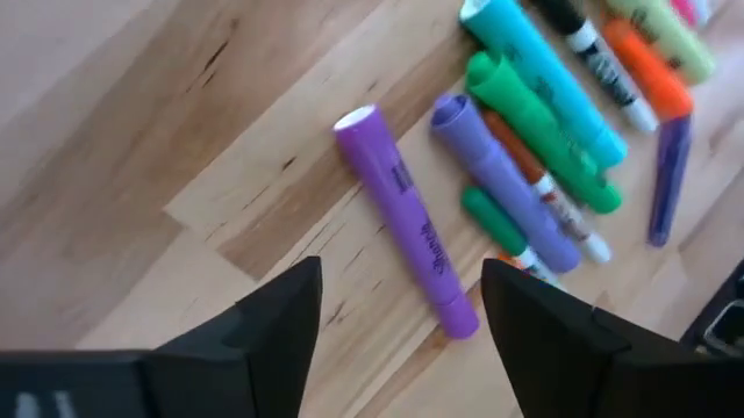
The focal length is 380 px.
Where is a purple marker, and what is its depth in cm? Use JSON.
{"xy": [365, 139], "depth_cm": 13.7}
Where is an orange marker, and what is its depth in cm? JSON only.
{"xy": [659, 83], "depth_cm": 21.3}
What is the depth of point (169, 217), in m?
0.131
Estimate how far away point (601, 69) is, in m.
0.192
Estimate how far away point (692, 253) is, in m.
0.302
